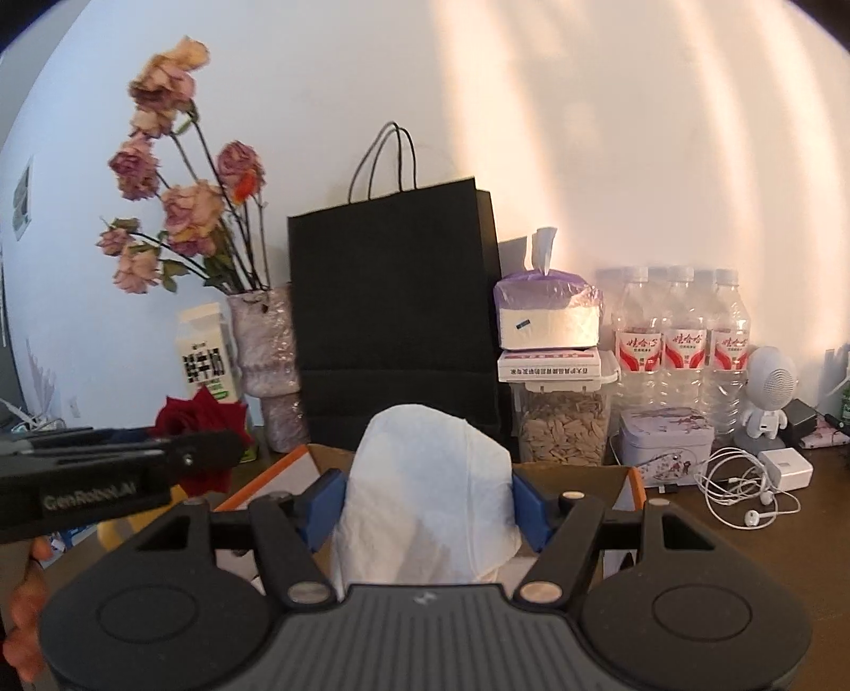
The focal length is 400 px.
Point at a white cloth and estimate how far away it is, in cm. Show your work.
Position in the image: (429, 500)
Edges: (345, 502), (511, 487)
Apparent span = sqrt((511 - 345)^2 + (502 - 487)^2) = 167 px
Actual span: about 5.4 cm
Distance from the camera = focal length * actual span / apparent span = 400 * 5.4 / 167 = 12.9 cm
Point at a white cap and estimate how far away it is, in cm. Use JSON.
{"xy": [727, 277], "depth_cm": 36.8}
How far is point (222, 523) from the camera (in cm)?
8.2
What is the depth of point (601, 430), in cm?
39.1
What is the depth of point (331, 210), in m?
0.430
